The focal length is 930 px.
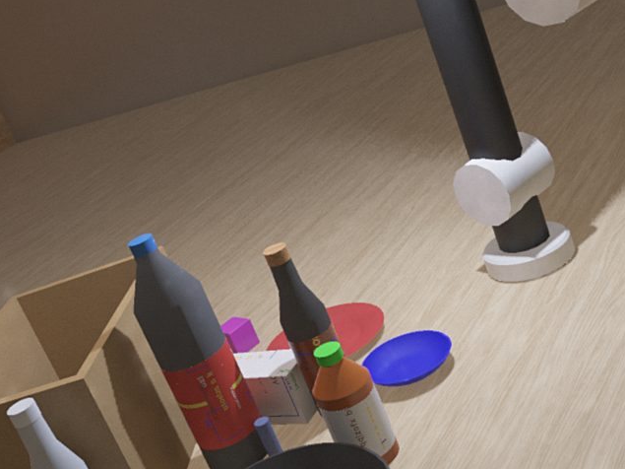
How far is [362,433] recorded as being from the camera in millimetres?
1027

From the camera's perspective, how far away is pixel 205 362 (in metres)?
1.097

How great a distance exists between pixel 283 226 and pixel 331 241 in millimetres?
218

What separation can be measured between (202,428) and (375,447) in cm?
22.3

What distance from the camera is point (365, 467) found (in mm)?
1006

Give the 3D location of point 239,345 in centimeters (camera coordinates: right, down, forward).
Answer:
(-11.3, 17.2, 144.3)

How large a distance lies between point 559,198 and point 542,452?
672 mm

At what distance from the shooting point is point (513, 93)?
7.320ft

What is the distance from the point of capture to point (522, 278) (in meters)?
1.325

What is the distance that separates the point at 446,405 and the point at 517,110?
3.693ft

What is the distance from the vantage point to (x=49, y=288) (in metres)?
1.387

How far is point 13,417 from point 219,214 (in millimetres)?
1290

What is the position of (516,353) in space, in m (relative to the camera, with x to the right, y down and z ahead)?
(0.252, 0.147, 1.163)

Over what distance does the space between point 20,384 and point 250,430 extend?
1.313ft

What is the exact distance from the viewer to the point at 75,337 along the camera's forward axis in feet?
4.644

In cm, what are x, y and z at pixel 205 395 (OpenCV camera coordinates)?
(-12.8, 19.2, 110.7)

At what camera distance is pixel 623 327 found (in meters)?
1.128

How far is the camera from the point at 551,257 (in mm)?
1313
